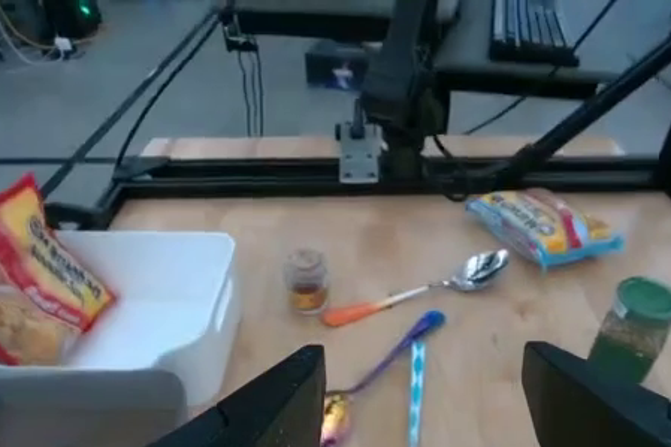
(1) Tell me the sideways offset of the white bin located at (178, 323) relative to the end effector. [m] Reply in plain English.
Solution: Something like 0.198 metres left.
(2) Left or right of the gripper: the red-orange noodle packet located at (15, 277)? Reply in plain English.
Solution: I'd say left.
(3) How far must the jaws travel forward to reach the level of the red-orange noodle packet located at (15, 277)? [m] Reply in plain English.
Solution: Roughly 0.246 metres.
